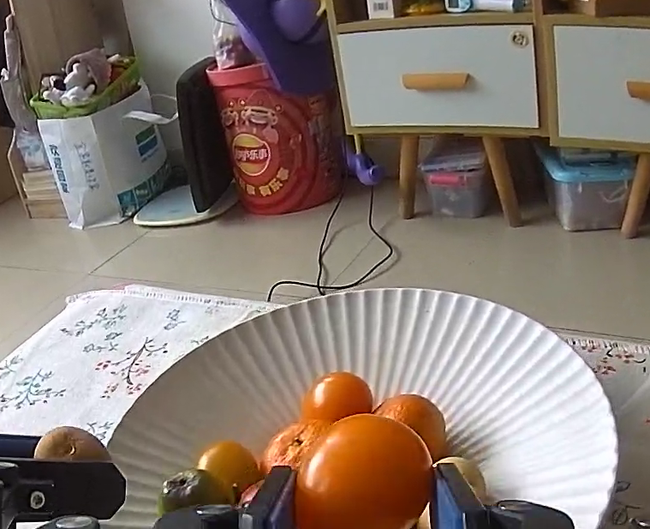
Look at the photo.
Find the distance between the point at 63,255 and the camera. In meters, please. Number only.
1.508
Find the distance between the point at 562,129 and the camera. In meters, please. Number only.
1.024
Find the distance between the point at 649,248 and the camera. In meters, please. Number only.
1.042
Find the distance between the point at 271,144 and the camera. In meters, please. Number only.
1.359
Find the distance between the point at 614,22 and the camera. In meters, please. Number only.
0.890
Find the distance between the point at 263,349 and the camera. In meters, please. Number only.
0.319
